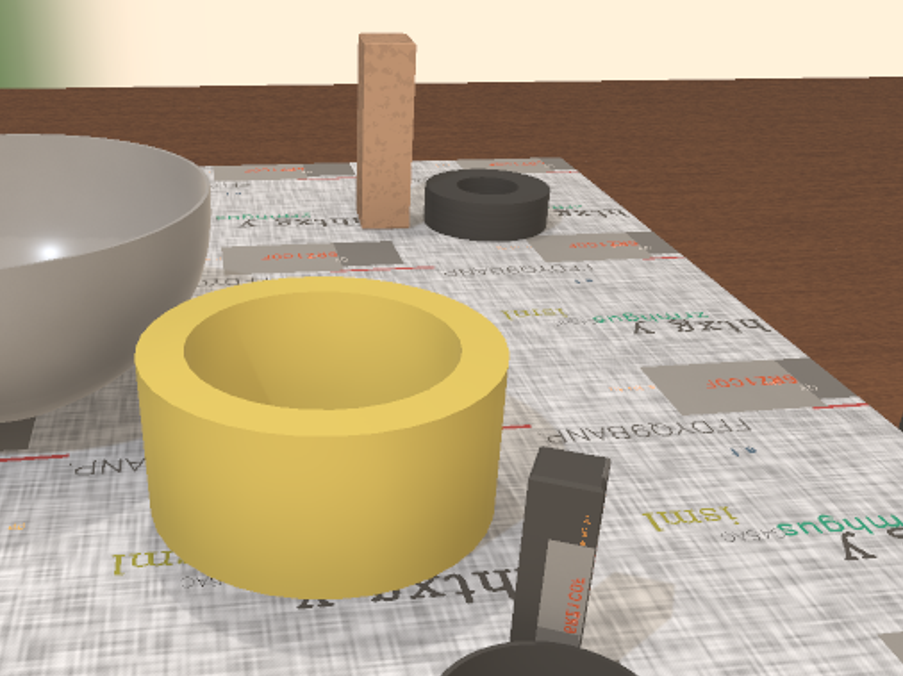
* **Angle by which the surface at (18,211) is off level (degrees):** 67 deg
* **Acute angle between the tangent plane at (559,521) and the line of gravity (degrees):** 0 deg
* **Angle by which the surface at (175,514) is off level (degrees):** 90 deg
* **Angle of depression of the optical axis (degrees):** 24 deg
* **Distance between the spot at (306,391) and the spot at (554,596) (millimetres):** 134 mm
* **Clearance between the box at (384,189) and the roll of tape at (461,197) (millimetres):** 9 mm
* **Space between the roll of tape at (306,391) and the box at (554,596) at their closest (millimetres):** 32 mm
